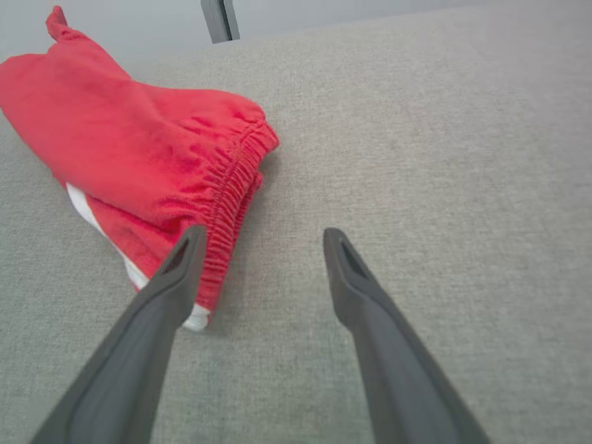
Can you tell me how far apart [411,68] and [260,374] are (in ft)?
0.817

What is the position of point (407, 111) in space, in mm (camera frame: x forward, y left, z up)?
(211, -75, 76)

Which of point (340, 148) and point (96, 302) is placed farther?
point (340, 148)

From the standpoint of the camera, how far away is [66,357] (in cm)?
13.9

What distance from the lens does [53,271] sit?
6.41 inches

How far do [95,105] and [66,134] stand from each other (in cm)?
2.5

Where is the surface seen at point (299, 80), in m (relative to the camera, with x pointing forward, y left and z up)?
(0.254, -0.003, 0.120)

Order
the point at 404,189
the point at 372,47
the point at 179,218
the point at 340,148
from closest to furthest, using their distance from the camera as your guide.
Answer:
the point at 179,218, the point at 404,189, the point at 340,148, the point at 372,47

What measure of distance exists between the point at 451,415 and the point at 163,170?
5.37 inches

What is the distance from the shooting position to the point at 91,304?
0.150m

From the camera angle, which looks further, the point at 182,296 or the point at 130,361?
the point at 182,296

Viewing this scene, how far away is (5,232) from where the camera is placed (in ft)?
0.605

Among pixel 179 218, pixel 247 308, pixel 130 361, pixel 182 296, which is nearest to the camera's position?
pixel 130 361

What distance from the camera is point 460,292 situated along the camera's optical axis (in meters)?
0.137

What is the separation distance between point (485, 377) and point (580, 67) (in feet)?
0.809

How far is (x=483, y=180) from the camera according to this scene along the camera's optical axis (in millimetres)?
170

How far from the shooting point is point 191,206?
12.6cm

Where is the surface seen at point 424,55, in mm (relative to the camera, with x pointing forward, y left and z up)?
(260, -108, 141)

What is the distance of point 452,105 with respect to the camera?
0.211 metres

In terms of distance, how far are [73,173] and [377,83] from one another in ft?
0.710

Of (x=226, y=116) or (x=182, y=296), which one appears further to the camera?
(x=226, y=116)

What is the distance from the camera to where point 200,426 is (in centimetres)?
12.2

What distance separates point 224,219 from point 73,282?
101mm
